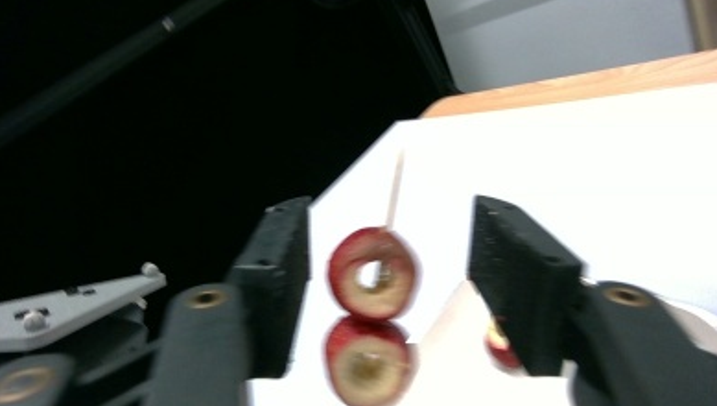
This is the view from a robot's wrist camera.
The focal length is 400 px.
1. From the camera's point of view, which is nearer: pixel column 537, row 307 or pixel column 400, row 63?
Pixel column 537, row 307
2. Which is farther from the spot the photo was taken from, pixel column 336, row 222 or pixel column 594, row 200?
Pixel column 336, row 222
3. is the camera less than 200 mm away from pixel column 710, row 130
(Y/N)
N
